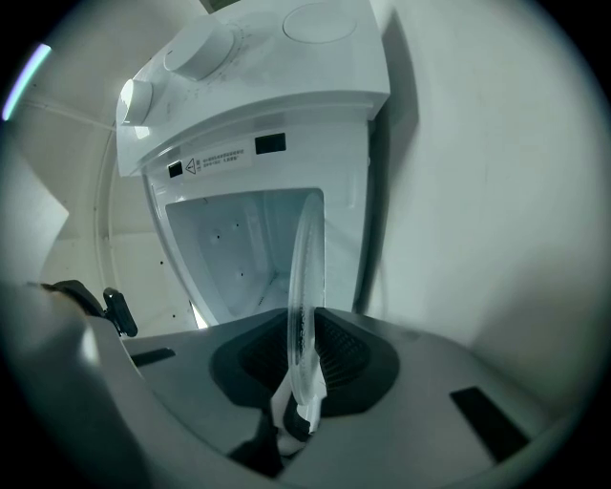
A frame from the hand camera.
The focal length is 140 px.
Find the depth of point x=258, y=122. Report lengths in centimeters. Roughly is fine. Estimated at 7 centimeters.
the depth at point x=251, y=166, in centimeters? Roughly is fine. The camera is 9 centimeters from point x=251, y=166.
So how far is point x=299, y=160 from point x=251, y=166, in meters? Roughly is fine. 0.03 meters or so.
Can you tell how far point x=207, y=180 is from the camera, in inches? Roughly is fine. Approximately 4 inches.
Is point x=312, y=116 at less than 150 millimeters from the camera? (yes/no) yes
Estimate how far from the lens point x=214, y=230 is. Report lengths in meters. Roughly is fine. Maybe 0.22 meters.
